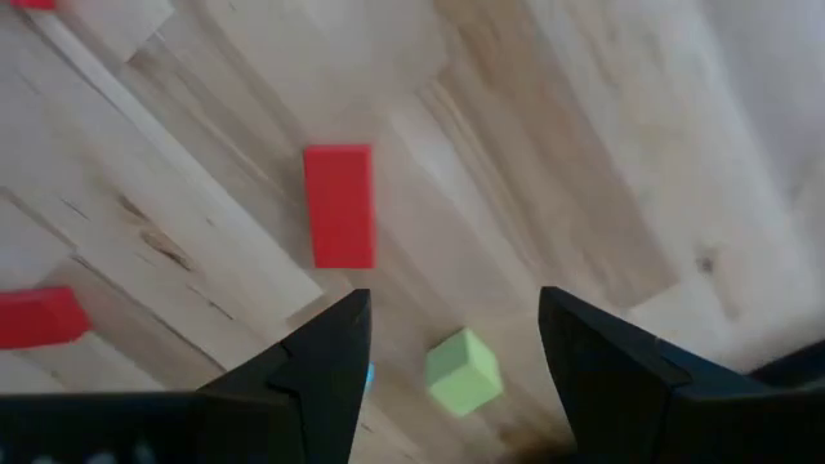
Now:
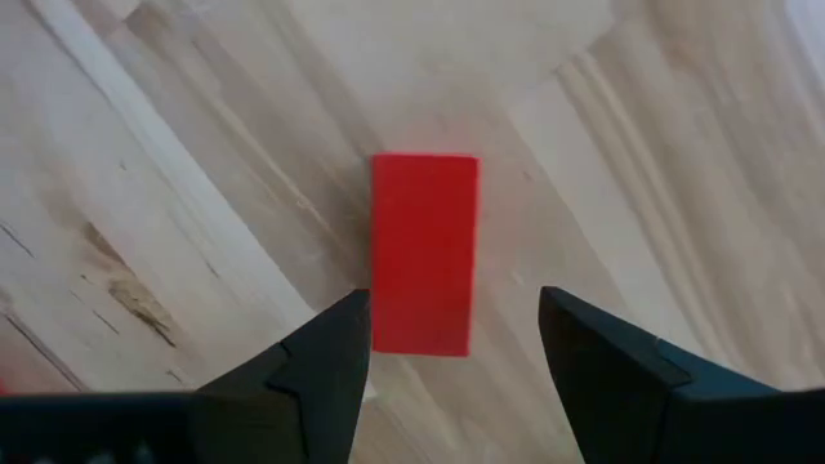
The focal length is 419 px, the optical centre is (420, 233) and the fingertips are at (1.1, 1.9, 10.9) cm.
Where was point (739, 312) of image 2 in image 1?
[540, 233]
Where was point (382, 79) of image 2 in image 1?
[306, 97]
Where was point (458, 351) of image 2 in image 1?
[367, 265]
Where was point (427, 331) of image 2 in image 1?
[345, 252]
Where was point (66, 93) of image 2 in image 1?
[93, 111]
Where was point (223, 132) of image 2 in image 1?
[204, 133]
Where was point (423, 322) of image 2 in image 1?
[342, 247]
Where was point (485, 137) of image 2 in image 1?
[375, 132]
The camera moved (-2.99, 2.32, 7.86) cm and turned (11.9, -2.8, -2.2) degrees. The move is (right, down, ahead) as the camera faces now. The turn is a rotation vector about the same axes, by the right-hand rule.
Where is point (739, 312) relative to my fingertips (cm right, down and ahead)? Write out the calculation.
Same point in image 1: (540, 233)
Lens distortion: small
With the camera's turn undone = (540, 233) rotated by (-11.9, 2.8, 2.2) degrees = (564, 327)
Disparity in x = 564 − 739 = -175 px
Pixels from centre = 564 − 420 = 144 px
Depth = (focal length × move right − pixels from centre × move ahead) / disparity = (419 × (-2.99) − 144 × 7.86) / (-175) = (-1252.81 − 1131.84) / (-175) = -2384.65 / (-175) = 13.6 cm
Right of the camera ≈ 10.5 cm
Down from the camera ≈ 2.6 cm
From the fingertips = (right, down, depth) − fingertips = (10.5, 2.6, 13.6) − (1.1, 1.9, 10.9) = (9.4, 0.7, 2.7) cm
Between the fingers? no
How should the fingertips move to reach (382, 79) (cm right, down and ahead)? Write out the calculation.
Same point in image 1: (306, 97)
Lens distortion: small
With the camera's turn undone = (306, 97) rotated by (-11.9, 2.8, 2.2) degrees = (336, 186)
Disparity in y = 186 − 79 = 107 px
Pixels from centre = 186 − 233 = -47 px
Depth = (focal length × move down − pixels from centre × move ahead) / disparity = (419 × 2.32 − (-47) × 7.86) / 107 = (972.08 − (-369.42)) / 107 = 1341.5 / 107 = 12.5 cm
Right of the camera = (x − centre x) × depth / focal length = (382 − 420) × 12.5 / 419 = -1.1 cm
Down from the camera = (y − centre y) × depth / focal length = (79 − 233) × 12.5 / 419 = -4.6 cm
From the fingertips = (right, down, depth) − fingertips = (-1.1, -4.6, 12.5) − (1.1, 1.9, 10.9) = (-2.2, -6.5, 1.6) cm
Between the fingers? no
